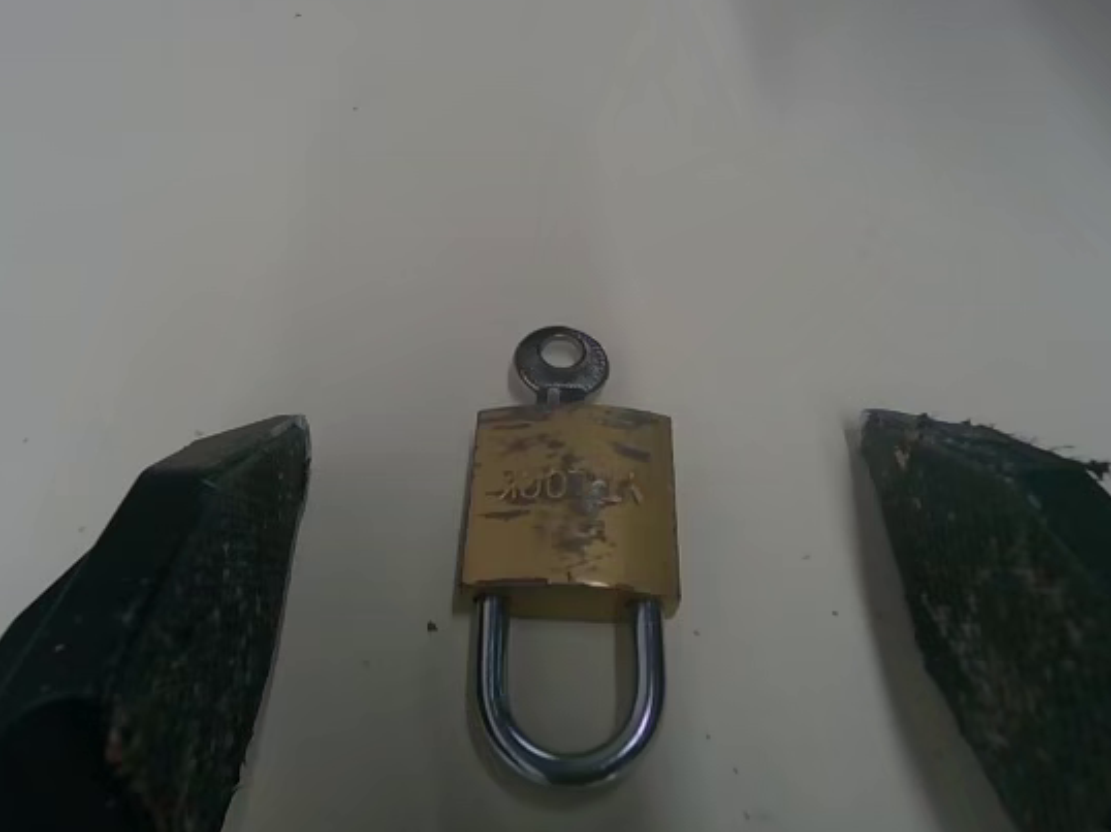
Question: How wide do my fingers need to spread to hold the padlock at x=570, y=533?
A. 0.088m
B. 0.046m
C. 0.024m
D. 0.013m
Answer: C. 0.024m

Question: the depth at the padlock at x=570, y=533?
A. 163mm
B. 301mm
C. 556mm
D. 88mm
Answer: D. 88mm

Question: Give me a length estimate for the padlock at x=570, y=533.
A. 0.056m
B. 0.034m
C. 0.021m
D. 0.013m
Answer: A. 0.056m

